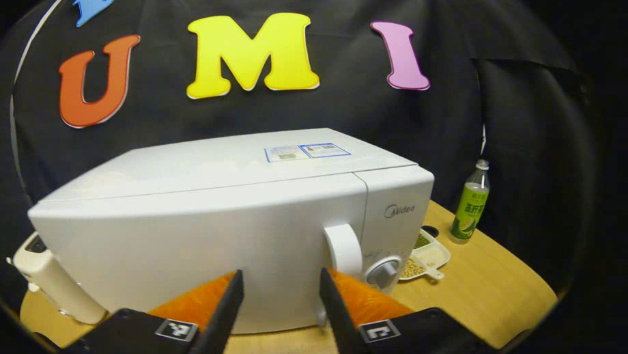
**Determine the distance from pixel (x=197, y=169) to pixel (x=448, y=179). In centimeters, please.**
81.9 cm

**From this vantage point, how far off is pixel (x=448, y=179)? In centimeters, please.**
71.4 cm

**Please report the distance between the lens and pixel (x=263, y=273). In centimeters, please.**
15.7 cm

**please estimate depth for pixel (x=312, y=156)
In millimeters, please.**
214 mm

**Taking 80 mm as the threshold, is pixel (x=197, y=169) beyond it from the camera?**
Yes

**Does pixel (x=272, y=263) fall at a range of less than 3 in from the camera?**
No

